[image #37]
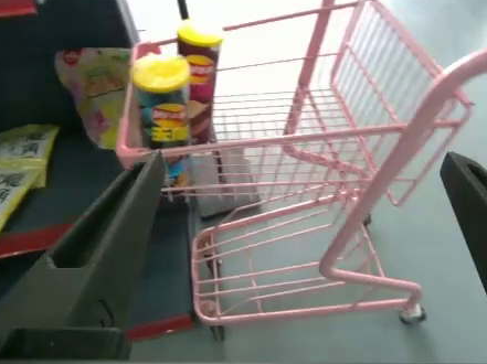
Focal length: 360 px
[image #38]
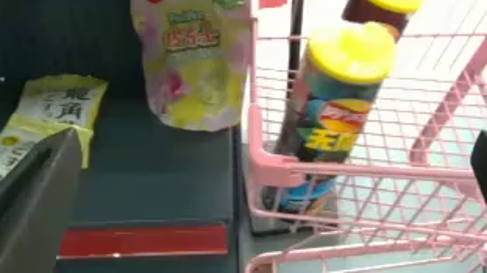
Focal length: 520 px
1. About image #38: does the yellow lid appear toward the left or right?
right
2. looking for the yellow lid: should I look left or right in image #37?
left
